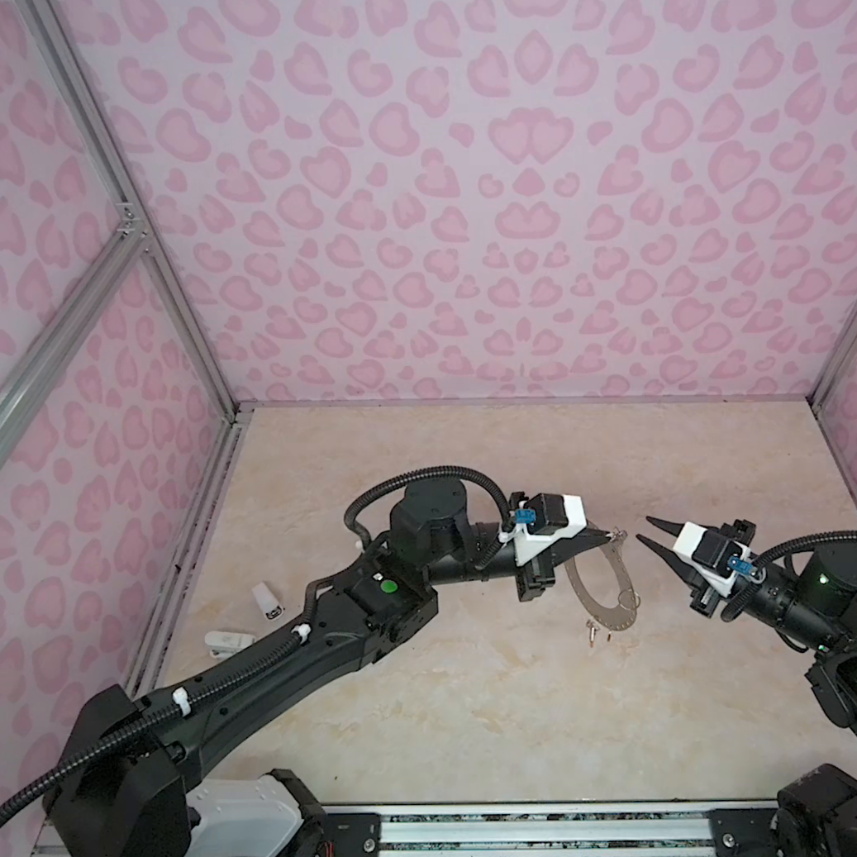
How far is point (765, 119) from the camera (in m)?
0.874
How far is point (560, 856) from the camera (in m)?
0.745
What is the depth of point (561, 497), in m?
0.556
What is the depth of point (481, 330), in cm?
114.1
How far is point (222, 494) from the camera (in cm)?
112.2
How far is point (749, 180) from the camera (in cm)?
93.5
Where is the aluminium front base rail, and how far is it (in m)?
(609, 846), 0.763 m
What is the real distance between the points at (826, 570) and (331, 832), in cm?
64.2
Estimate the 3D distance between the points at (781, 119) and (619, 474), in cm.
59.5
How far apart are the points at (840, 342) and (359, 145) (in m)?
0.915
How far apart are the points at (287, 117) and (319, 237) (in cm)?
17.9
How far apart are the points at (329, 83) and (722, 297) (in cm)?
71.6
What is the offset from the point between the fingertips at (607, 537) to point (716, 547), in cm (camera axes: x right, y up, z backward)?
7.0, 0.8, 12.6
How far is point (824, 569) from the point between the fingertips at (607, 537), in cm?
20.8
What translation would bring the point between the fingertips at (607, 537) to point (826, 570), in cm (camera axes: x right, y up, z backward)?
15.6, -0.9, 14.1
